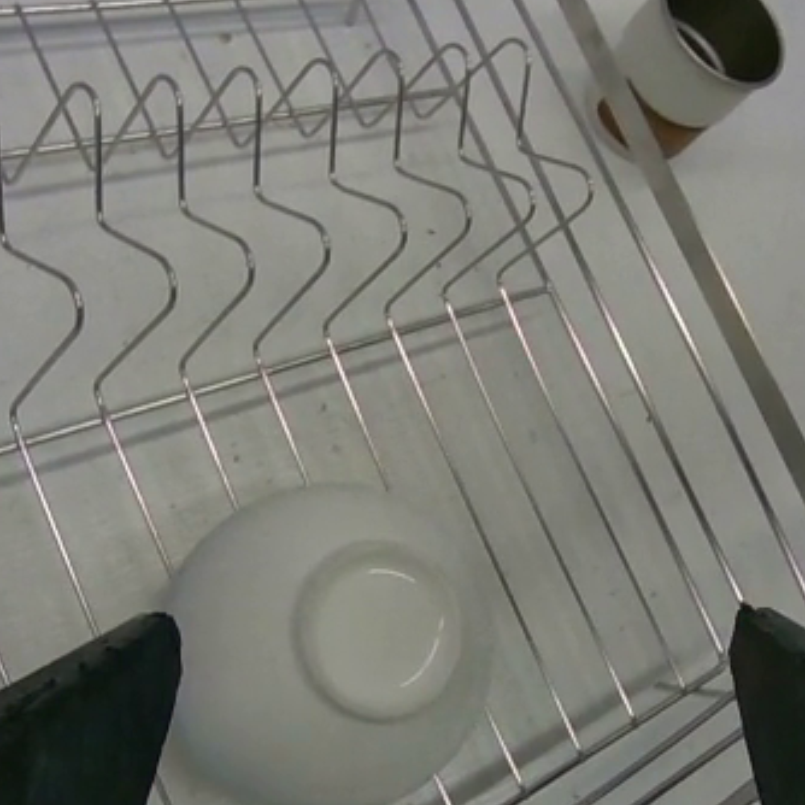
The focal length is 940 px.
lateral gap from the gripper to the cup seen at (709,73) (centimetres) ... 10.4 right
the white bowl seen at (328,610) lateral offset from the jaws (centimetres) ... 4.9 left
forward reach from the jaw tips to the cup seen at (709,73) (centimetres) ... 36.4
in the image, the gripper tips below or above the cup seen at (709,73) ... below
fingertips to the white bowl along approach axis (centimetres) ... 7.6
